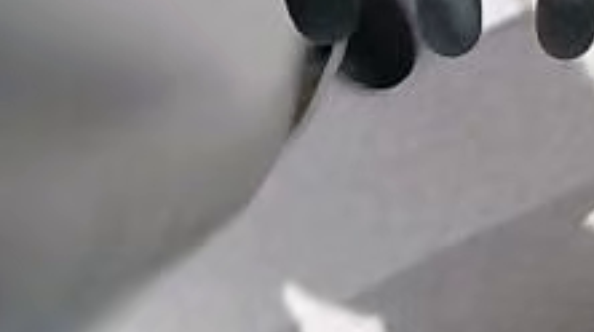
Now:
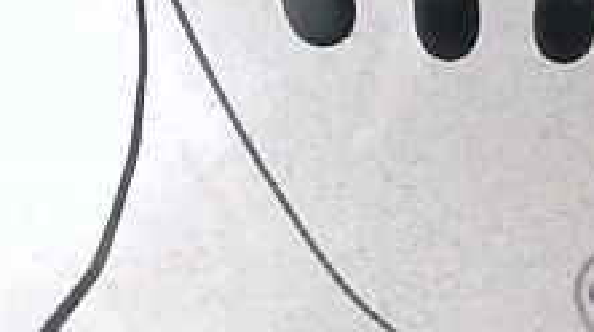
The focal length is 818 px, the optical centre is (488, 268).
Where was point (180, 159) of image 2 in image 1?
out of view
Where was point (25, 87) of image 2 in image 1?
out of view
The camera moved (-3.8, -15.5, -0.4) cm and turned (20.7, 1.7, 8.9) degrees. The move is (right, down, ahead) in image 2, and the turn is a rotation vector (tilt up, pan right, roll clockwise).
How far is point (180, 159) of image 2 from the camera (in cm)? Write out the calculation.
Match in image 1: out of view, so can't triangulate
Depth by eye ≈ 58.9 cm
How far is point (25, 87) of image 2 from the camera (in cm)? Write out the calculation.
Match in image 1: out of view, so can't triangulate
Depth by eye ≈ 57.0 cm
